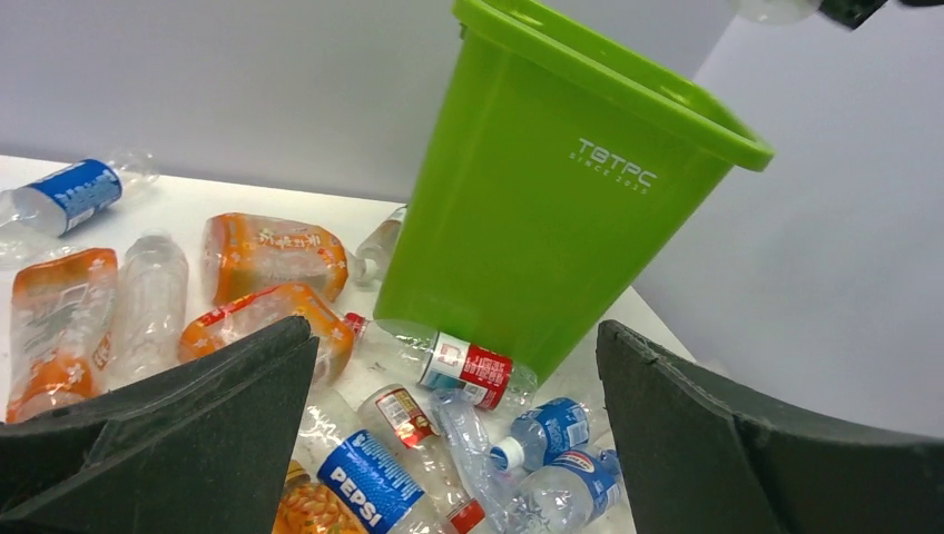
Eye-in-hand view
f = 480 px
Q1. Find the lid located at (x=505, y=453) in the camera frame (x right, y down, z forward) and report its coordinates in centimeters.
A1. [3.6, 17.7, 47.2]

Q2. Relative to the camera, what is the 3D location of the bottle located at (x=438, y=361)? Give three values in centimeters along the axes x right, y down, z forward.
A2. [-3.4, 9.5, 51.9]

